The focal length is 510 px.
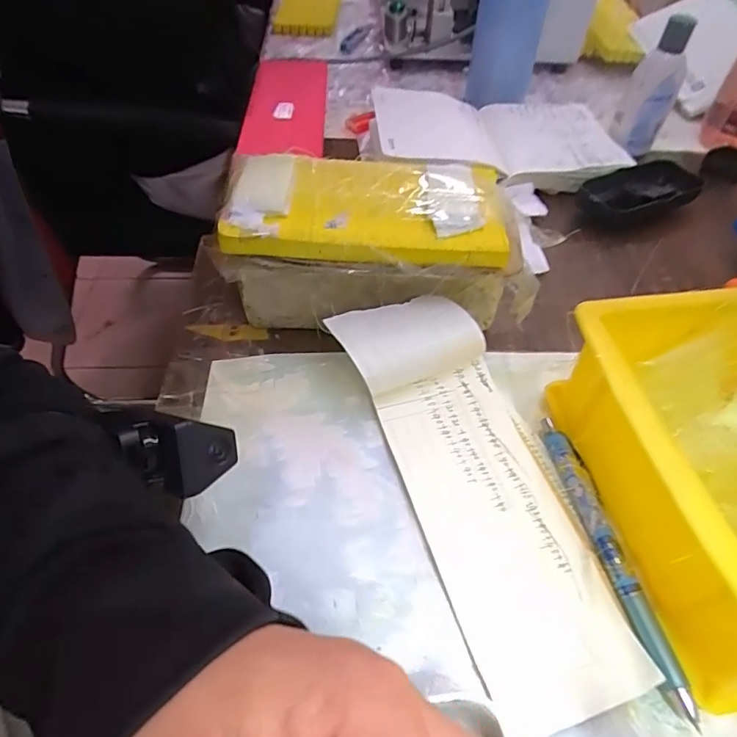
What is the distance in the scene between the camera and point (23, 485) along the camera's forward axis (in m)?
0.18

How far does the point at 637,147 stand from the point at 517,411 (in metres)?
0.36

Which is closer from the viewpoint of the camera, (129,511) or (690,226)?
(129,511)

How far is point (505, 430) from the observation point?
0.966 feet

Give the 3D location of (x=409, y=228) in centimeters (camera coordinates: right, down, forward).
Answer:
(2.2, -7.4, 27.3)

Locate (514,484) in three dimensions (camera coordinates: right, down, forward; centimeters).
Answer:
(7.8, 6.2, 27.4)

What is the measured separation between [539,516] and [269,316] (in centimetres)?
19.9

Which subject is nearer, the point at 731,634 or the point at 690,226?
the point at 731,634

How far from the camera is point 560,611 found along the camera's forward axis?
9.09 inches

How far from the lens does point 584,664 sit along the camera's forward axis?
0.22m

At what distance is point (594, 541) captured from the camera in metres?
0.25

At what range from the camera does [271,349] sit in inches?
13.04

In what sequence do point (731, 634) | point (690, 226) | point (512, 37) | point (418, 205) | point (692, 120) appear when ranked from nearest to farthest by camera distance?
point (731, 634), point (418, 205), point (690, 226), point (512, 37), point (692, 120)

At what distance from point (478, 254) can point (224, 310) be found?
0.586ft

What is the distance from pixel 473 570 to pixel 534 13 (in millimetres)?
503

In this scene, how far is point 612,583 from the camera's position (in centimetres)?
23.9

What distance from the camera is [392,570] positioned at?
0.805ft

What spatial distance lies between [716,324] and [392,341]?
0.17m

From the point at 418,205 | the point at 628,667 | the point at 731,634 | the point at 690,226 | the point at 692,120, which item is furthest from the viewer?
the point at 692,120

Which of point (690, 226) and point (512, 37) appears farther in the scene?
point (512, 37)

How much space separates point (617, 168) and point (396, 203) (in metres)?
0.28

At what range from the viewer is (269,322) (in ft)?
1.10

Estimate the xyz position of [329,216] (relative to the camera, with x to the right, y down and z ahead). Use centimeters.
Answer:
(-2.1, -8.2, 27.9)
